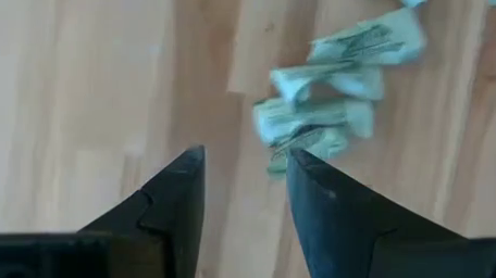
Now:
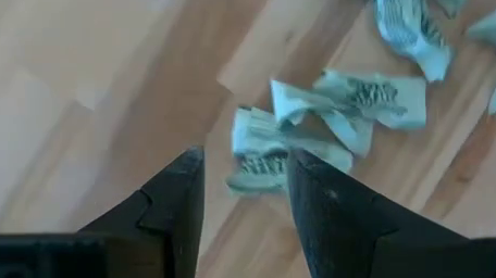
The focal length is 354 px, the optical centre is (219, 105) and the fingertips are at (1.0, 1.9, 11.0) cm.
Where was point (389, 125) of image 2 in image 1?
[394, 62]
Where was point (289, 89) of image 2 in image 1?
[289, 72]
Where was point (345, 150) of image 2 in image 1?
[361, 102]
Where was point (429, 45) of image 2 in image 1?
out of view
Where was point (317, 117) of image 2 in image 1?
[323, 84]
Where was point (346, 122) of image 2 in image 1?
[351, 77]
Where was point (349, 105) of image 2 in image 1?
[348, 61]
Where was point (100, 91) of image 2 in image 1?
[143, 137]
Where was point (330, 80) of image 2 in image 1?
[320, 49]
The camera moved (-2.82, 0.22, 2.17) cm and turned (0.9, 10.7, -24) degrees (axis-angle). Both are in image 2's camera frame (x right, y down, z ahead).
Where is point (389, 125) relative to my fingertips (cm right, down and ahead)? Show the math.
Same point in image 1: (394, 62)
Lens distortion: small
Corrected for the turn = (394, 62) rotated by (-0.9, -10.7, 24) degrees = (320, 127)
Shift in x = 320 - 389 = -69 px
Pixels from centre = 320 - 219 = 101 px
Depth = (focal length · move right - pixels from centre · move ahead) / shift = (354 · (-2.82) - 101 · 2.17) / (-69) = (-998.28 - 219.17) / (-69) = -1217.45 / (-69) = 17.6 cm
Right of the camera = (x - centre x) · depth / focal length = (389 - 219) · 17.6 / 354 = 8.5 cm
Down from the camera = (y - centre y) · depth / focal length = (125 - 105) · 17.6 / 354 = 1.0 cm
From the fingertips = (right, down, depth) - fingertips = (8.5, 1.0, 17.6) - (1.0, 1.9, 11.0) = (7.5, -0.9, 6.6) cm
Would the fingertips close on that exact spot? no
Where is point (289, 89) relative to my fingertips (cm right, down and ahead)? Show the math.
Same point in image 1: (289, 72)
Lens distortion: small
Corrected for the turn = (289, 72) rotated by (-0.9, -10.7, 24) degrees = (230, 95)
Shift in x = 230 - 289 = -59 px
Pixels from centre = 230 - 219 = 11 px
Depth = (focal length · move right - pixels from centre · move ahead) / shift = (354 · (-2.82) - 11 · 2.17) / (-59) = (-998.28 - 23.87) / (-59) = -1022.15 / (-59) = 17.3 cm
Right of the camera = (x - centre x) · depth / focal length = (289 - 219) · 17.3 / 354 = 3.4 cm
Down from the camera = (y - centre y) · depth / focal length = (89 - 105) · 17.3 / 354 = -0.8 cm
From the fingertips = (right, down, depth) - fingertips = (3.4, -0.8, 17.3) - (1.0, 1.9, 11.0) = (2.4, -2.7, 6.3) cm
Would the fingertips close on that exact spot? no
